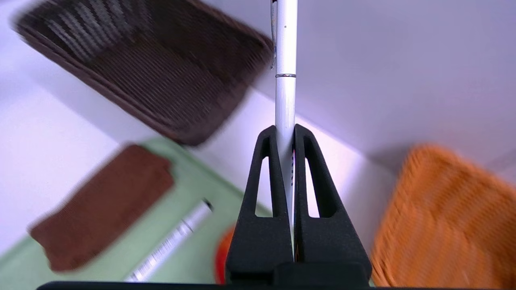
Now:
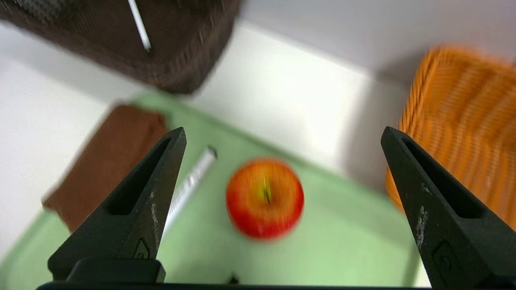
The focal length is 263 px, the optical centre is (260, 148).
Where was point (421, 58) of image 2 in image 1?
[407, 151]
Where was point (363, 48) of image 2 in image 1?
[359, 132]
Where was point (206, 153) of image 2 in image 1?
[202, 205]
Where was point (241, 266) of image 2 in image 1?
out of view
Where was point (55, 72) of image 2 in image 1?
[77, 105]
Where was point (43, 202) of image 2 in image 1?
[29, 229]
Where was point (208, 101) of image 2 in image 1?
[213, 156]
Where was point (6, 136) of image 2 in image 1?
[14, 156]
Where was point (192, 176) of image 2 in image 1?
[183, 226]
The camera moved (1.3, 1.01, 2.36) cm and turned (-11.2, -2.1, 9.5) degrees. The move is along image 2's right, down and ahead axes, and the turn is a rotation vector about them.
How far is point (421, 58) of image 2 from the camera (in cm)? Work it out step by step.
In image 1: (407, 151)
Lens distortion: small
With the camera's turn undone = (407, 151) rotated by (11.2, 2.1, -9.5) degrees = (418, 72)
Shift in y = 72 - 58 = 14 px
Pixels from centre = 72 - 148 = -76 px
Depth = (focal length · move down - pixels from centre · move ahead) / shift = (263 · 1.01 - (-76) · 2.36) / 14 = (265.63 - (-179.36)) / 14 = 444.99 / 14 = 31.8 cm
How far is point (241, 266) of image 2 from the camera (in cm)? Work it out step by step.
In image 1: out of view, so can't triangulate
Depth by eye ≈ 28.1 cm
